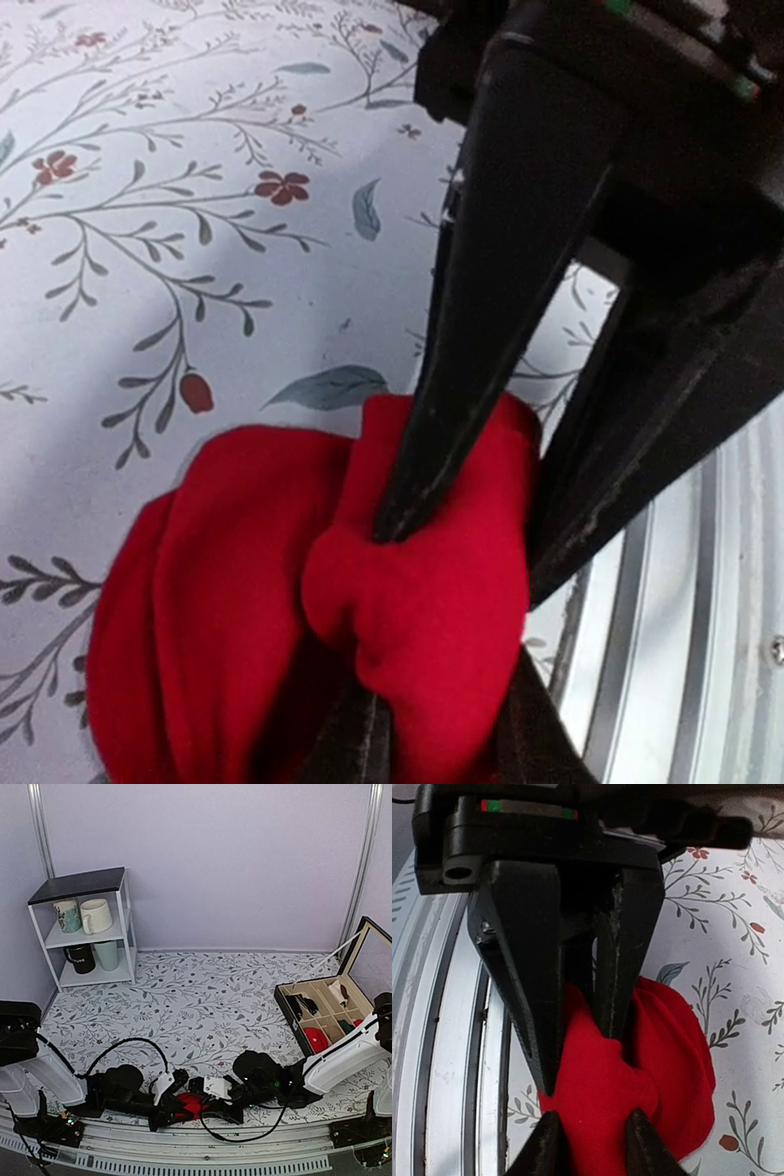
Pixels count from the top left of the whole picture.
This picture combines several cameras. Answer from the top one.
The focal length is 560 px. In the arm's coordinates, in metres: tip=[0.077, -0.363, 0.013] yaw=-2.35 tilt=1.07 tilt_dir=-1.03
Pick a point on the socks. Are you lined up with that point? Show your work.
Socks: at (203, 603)
Going straight down, the gripper lands at: (444, 666)
Offset right in the image ≈ -0.044 m
Offset up in the image ≈ 0.007 m
Image right, in the arm's axes = (cos(yaw), sin(yaw)) = (cos(-2.35), sin(-2.35)) = (-0.703, -0.711)
Image up, in the arm's axes = (-sin(yaw), cos(yaw)) = (0.711, -0.703)
Move = offset right × image right + offset up × image up = -0.044 × (-0.703, -0.711) + 0.007 × (0.711, -0.703) = (0.036, 0.026) m
Target = tip + move = (0.077, -0.363) + (0.036, 0.026) = (0.113, -0.337) m
Distance to move = √(0.036² + 0.026²) = 0.044 m
Lined up (within 0.02 m)? 0.044 ≥ 0.02, so no
